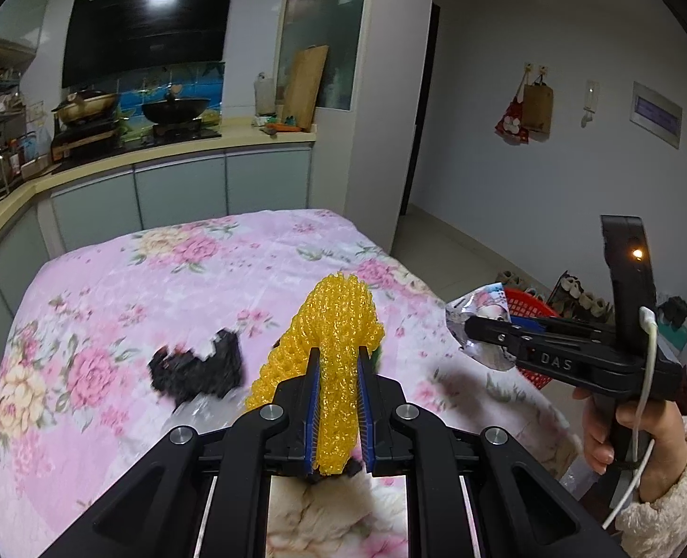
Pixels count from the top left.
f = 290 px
Prompt: What's the distance to the spot at <443, 163> from the camera position? In inches, please.
Response: about 87.4 inches

Prompt: how far away is the spot at <353, 366> from the camera in this shot
In inches, please.
Response: about 4.5 inches

Prompt: Which is closer to the camera if you compare the spot at <290, 118> and the kitchen counter located at <170, 148>?
Response: the kitchen counter located at <170, 148>

